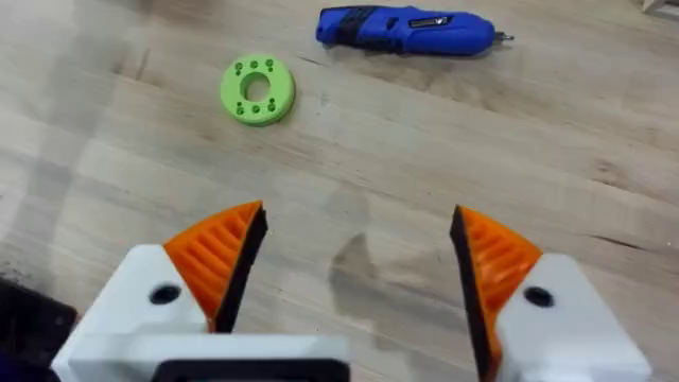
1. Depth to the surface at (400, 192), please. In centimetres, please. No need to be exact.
Roughly 45 cm
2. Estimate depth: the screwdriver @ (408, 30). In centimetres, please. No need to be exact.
Roughly 44 cm
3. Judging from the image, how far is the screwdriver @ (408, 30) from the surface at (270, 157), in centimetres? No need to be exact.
Roughly 22 cm
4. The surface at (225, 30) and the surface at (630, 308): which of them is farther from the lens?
The surface at (225, 30)
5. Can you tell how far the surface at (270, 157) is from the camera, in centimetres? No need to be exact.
Roughly 47 cm
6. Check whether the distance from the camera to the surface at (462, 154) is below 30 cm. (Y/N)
N
